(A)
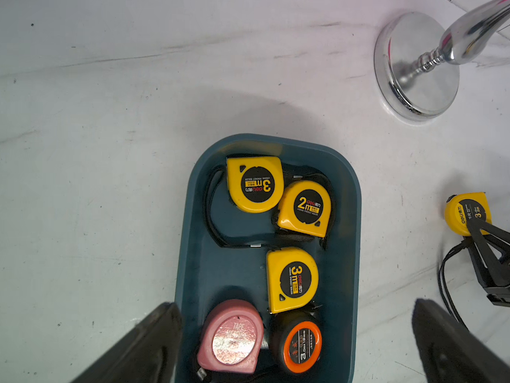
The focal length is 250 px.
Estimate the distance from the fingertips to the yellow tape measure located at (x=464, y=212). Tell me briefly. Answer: About 0.360 m straight-line.
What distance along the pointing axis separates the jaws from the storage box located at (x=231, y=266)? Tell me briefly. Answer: Roughly 0.129 m ahead of the tips.
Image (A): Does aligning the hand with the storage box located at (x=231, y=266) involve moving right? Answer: no
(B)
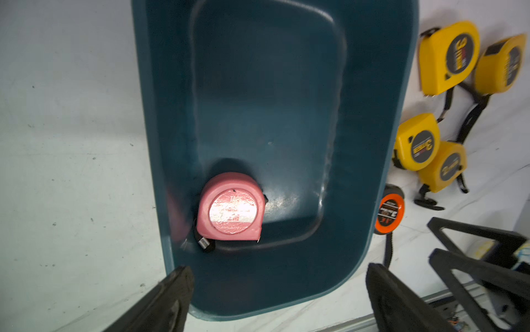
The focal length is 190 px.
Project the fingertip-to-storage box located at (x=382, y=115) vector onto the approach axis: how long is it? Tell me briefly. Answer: Close to 0.085 m.
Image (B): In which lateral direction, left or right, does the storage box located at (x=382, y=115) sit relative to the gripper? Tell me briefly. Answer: Right, no doubt.
